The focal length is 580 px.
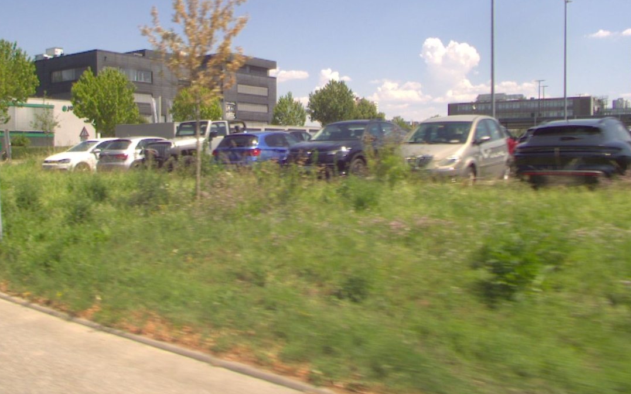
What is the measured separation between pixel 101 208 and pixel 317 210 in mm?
3526

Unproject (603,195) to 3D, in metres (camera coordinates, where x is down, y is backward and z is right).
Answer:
(-0.03, -8.93, 4.19)

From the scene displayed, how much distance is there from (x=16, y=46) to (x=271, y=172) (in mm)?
36927

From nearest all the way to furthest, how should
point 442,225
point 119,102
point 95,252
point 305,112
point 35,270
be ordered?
point 35,270
point 95,252
point 442,225
point 119,102
point 305,112

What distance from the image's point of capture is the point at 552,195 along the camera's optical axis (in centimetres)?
963

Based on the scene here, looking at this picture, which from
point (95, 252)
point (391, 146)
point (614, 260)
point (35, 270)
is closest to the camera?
point (614, 260)

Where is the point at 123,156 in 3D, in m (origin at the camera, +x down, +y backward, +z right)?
(-1.22, -17.78, -6.12)

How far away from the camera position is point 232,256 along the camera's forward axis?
6.83 meters

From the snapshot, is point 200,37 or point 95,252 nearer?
point 95,252

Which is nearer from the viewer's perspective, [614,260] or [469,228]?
[614,260]

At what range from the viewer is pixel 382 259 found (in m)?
6.22

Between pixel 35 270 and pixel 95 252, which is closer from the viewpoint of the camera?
pixel 35 270

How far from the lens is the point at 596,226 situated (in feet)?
24.1

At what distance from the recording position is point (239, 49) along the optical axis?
33.9 feet

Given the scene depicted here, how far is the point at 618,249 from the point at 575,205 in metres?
2.87

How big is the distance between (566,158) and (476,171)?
1.60m

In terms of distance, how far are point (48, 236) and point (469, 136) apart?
827 cm

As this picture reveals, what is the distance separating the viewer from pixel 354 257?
269 inches

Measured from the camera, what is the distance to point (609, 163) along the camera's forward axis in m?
9.71

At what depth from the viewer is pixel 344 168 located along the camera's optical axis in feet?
42.6

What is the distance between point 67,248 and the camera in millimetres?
7304

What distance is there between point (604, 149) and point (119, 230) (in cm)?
778

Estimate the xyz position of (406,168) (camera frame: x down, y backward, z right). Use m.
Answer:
(-0.53, -11.26, 1.71)
